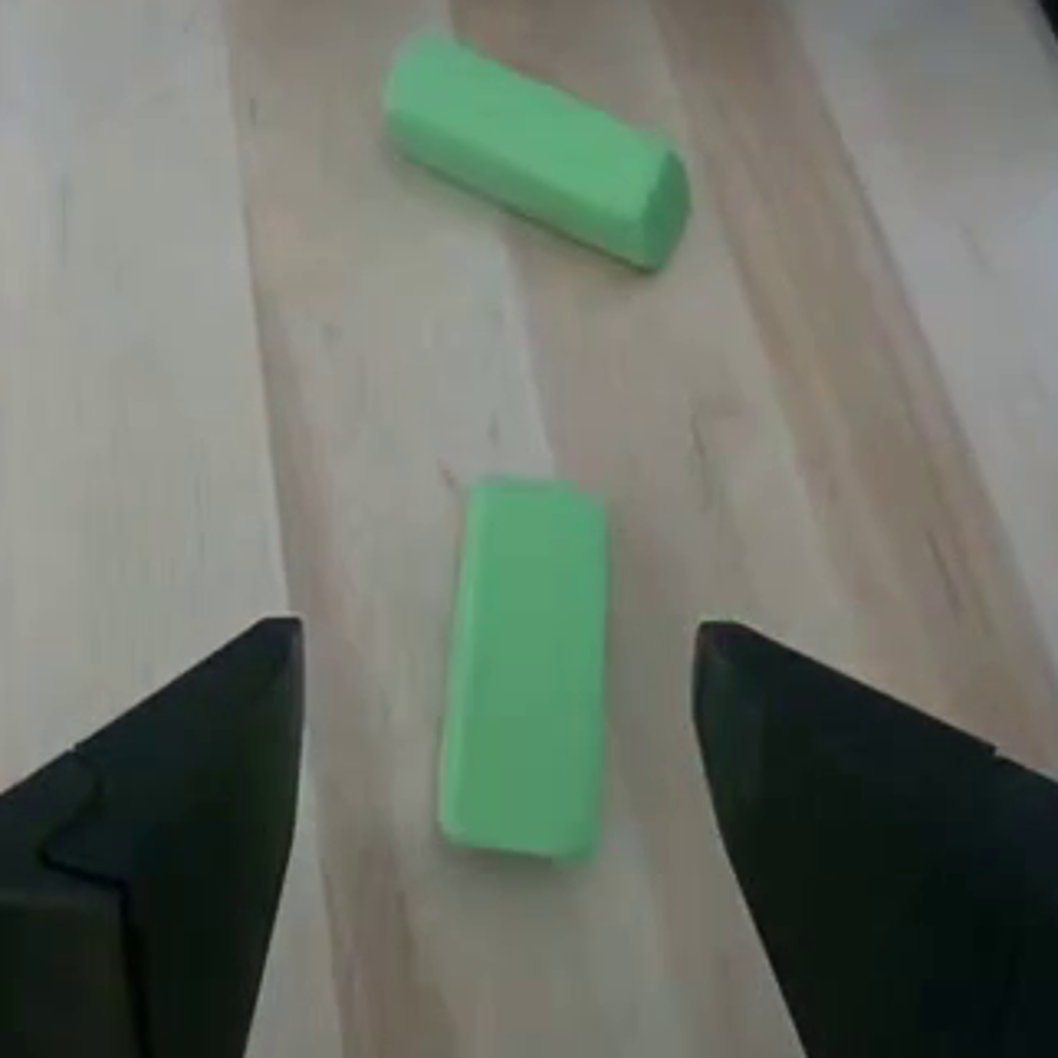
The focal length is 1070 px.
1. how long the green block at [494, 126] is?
approx. 6 centimeters
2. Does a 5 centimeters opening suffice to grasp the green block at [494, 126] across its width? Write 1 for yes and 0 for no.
1
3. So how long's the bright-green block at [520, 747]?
approx. 6 centimeters
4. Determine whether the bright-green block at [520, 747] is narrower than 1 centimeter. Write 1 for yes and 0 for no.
0
